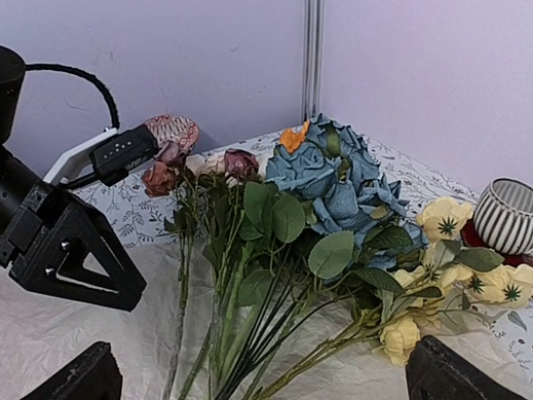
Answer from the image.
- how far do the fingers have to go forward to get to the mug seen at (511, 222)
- Roughly 230 mm.
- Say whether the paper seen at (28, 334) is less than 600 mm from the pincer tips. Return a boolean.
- True
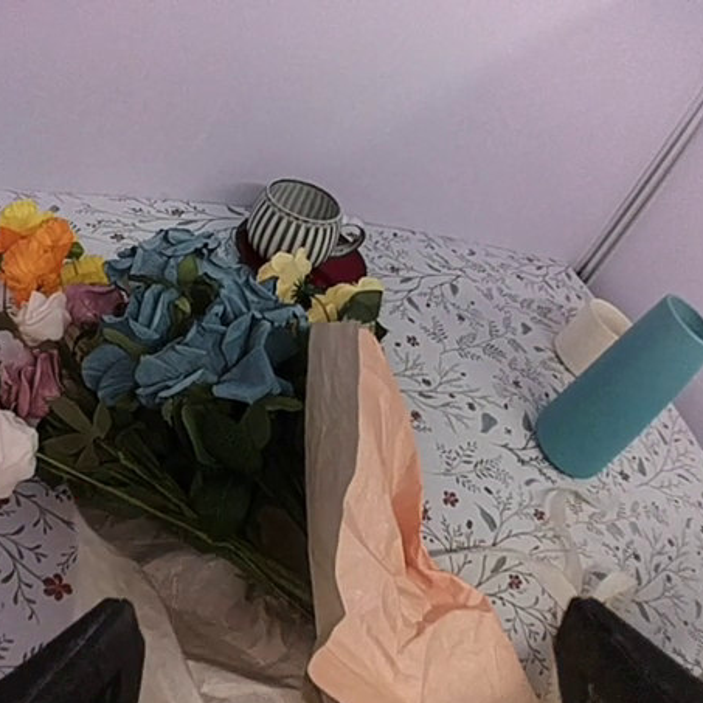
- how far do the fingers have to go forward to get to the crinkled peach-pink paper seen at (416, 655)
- Roughly 124 mm.
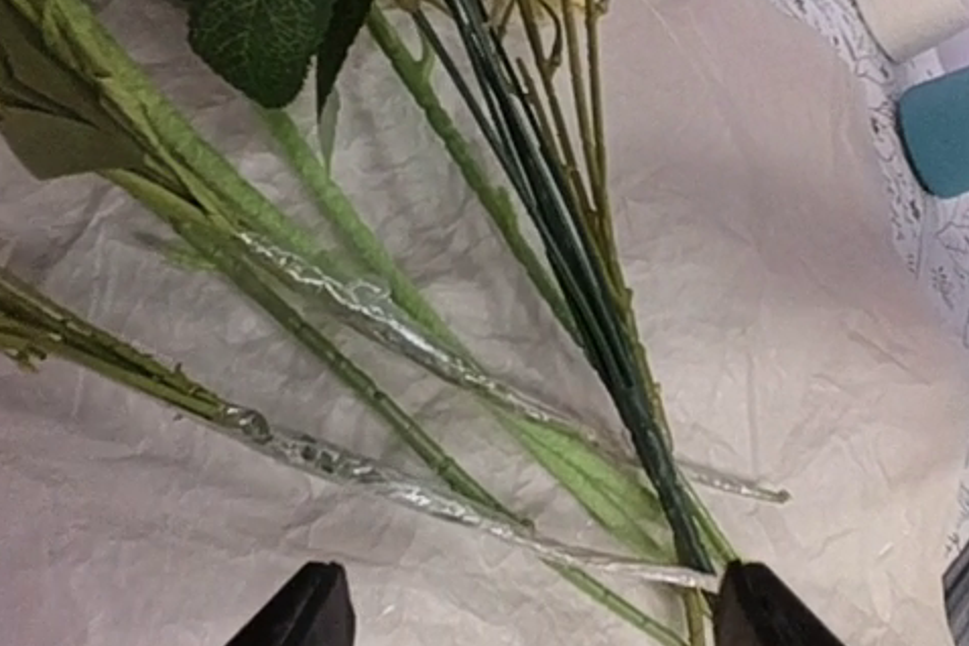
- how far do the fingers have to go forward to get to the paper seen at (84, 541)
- Roughly 18 mm.
